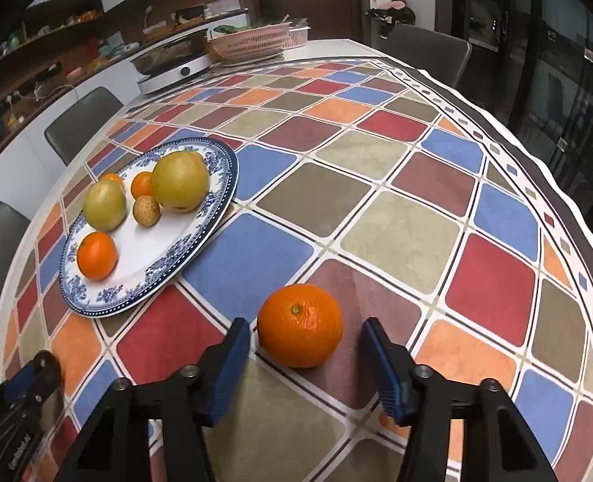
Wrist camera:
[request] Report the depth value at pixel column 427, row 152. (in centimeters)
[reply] ~21.4 centimeters.
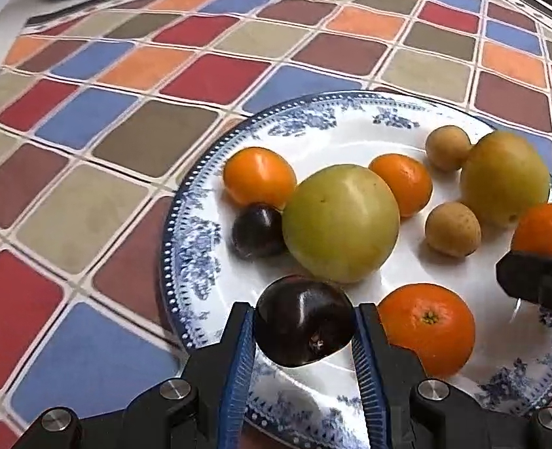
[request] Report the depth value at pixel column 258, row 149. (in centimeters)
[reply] ~19.8 centimeters.
